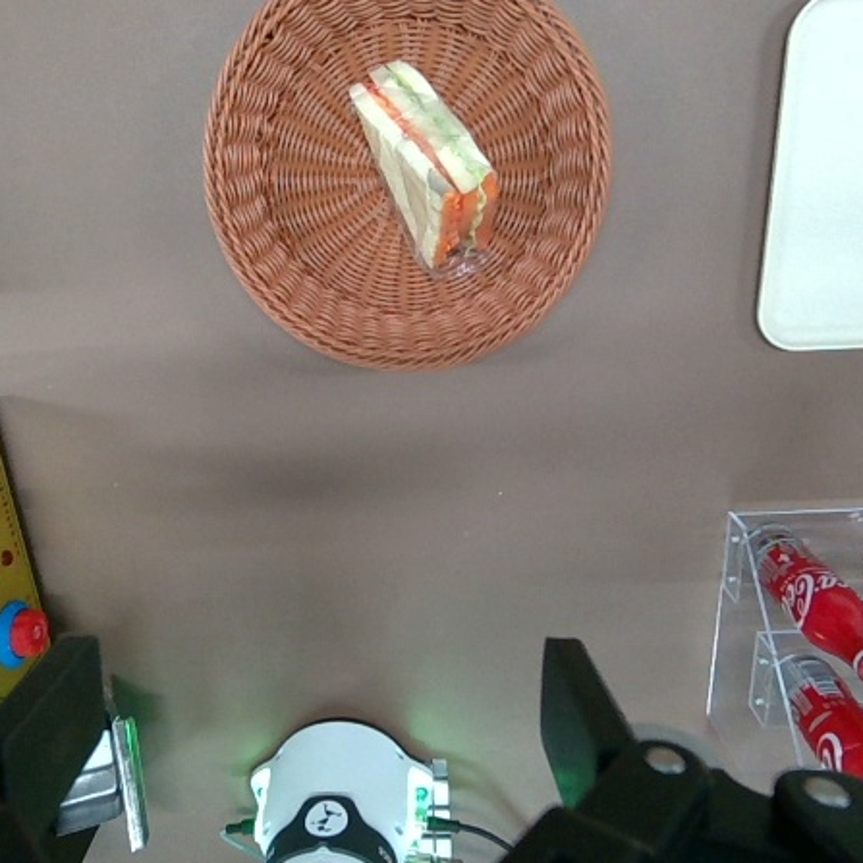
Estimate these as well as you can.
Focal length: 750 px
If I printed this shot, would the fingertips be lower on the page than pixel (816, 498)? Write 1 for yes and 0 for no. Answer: 1
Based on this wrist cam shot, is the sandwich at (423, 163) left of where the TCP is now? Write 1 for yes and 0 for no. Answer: 0
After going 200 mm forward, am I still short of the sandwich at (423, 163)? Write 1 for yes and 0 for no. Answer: 1
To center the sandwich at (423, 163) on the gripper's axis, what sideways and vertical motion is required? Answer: right: 40 mm, then up: 155 mm
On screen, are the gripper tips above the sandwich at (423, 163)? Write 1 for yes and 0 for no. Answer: 0
